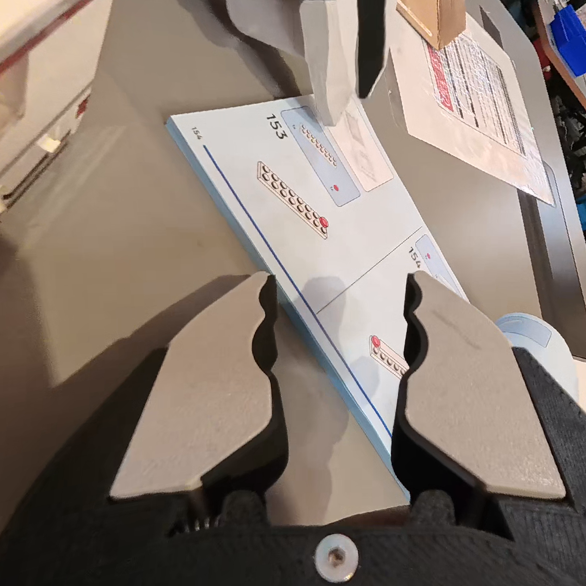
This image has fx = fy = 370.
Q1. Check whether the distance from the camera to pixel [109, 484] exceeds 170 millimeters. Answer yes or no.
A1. No

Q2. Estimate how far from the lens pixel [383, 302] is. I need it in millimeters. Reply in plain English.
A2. The z-distance from the camera to pixel [383, 302] is 192 millimeters.

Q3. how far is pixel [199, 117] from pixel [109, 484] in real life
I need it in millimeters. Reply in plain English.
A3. The 3D distance between pixel [109, 484] and pixel [199, 117] comes to 141 millimeters.

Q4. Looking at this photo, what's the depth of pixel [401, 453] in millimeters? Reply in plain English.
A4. Seen from the camera, pixel [401, 453] lies at a depth of 72 millimeters.

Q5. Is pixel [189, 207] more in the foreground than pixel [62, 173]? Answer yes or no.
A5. No

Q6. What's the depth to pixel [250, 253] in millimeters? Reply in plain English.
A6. In camera coordinates, pixel [250, 253] has a depth of 161 millimeters.

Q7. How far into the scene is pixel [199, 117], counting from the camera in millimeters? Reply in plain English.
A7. Looking through the camera, pixel [199, 117] is about 162 millimeters away.

